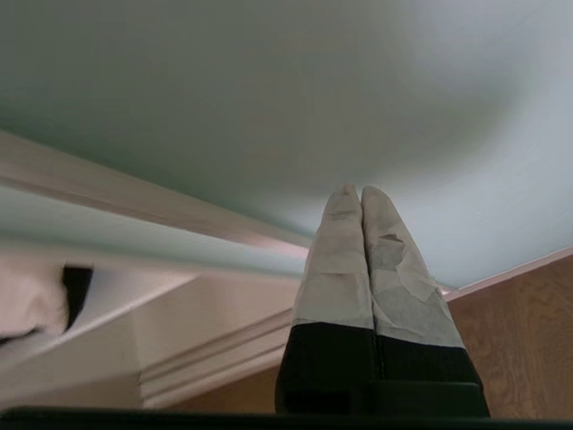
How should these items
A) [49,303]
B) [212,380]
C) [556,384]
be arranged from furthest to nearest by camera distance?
[212,380]
[556,384]
[49,303]

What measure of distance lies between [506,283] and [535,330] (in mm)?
102

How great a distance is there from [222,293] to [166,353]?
0.22m

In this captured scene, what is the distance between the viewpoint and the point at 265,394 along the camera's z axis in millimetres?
937

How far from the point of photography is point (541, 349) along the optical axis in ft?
2.30

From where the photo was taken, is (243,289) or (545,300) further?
(243,289)

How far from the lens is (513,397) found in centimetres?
70.6

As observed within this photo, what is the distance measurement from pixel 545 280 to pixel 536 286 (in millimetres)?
21

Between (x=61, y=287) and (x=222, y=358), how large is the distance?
593 millimetres

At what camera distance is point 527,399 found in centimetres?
69.5

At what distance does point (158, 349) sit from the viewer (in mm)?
1019

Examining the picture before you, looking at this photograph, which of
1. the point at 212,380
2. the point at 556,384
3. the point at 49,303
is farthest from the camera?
the point at 212,380

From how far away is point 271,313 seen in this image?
895 mm

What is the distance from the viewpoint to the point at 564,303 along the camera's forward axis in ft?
2.30

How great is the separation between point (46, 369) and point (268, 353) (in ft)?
1.52

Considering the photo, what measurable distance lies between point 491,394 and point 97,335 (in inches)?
35.51

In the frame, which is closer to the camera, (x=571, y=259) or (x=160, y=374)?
(x=571, y=259)

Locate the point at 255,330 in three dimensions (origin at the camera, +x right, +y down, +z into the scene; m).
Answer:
(-0.073, 0.270, 0.905)

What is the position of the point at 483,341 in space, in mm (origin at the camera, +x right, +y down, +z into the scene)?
(403, 259, 749)

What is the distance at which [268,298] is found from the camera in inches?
35.67

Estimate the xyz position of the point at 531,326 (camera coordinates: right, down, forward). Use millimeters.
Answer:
(487, 223, 718)

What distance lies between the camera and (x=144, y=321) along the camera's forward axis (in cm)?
105.7
